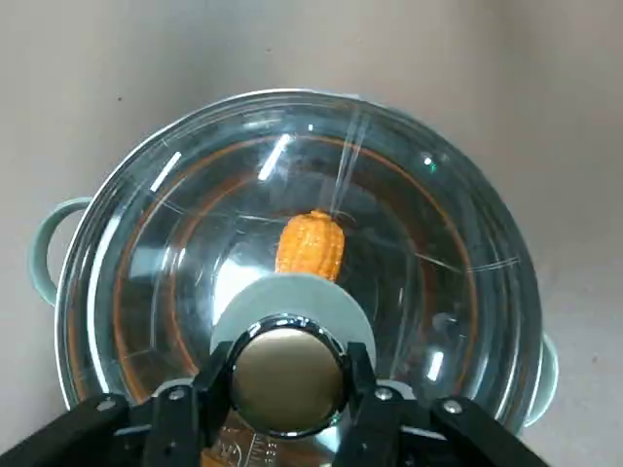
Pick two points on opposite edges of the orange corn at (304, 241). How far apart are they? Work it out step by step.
Real size ≈ 4.7 cm
Edges: (279, 237), (345, 249)
Size in pixels = sqrt((345 - 279)^2 + (249 - 237)^2) = 67 px
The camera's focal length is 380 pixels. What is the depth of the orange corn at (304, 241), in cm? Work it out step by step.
Depth = focal length * real size / size in pixels = 380 * 4.7 / 67 = 26.7 cm
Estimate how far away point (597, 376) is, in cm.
33.6
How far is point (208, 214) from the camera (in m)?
0.254
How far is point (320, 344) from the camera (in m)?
0.134
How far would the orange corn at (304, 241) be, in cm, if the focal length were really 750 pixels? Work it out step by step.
Depth = focal length * real size / size in pixels = 750 * 4.7 / 67 = 52.6 cm
